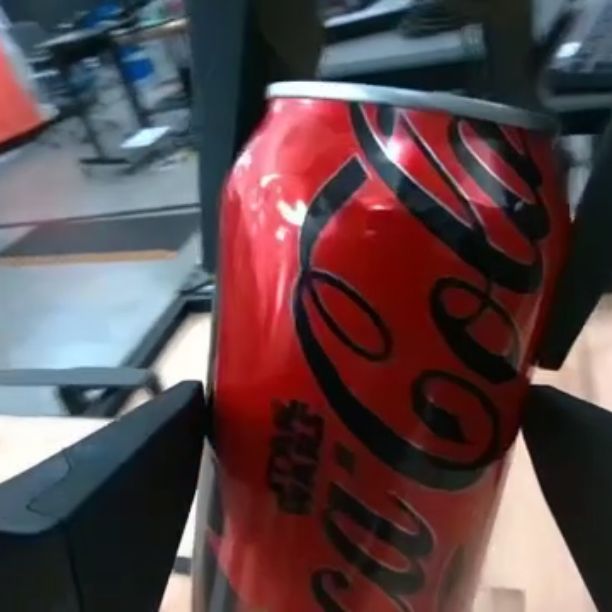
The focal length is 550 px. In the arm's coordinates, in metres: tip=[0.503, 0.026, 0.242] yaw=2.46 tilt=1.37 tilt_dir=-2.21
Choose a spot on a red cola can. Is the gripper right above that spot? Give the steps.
Red cola can: pixel (396, 204)
Going straight down, the gripper lands at: (366, 407)
Error right in the picture ≈ 0.012 m
Error up in the picture ≈ -0.008 m (measured in the arm's xy plane; from this camera angle, the point appears above the landing spot)
Picture right, in the arm's axes = (cos(yaw), sin(yaw)) = (cos(2.46), sin(2.46)) = (-0.777, 0.630)
Picture up, in the arm's axes = (-sin(yaw), cos(yaw)) = (-0.630, -0.777)
Move = error right × picture right + error up × picture up = 0.012 × (-0.777, 0.630) + (-0.008) × (-0.630, -0.777) = (-0.004, 0.014) m
New position = tip + move = (0.503, 0.026) + (-0.004, 0.014) = (0.499, 0.040) m
Length of the move = √((-0.004)² + 0.014²) = 0.015 m
Lined up (within 0.02 m)? 0.015 < 0.02, so yes
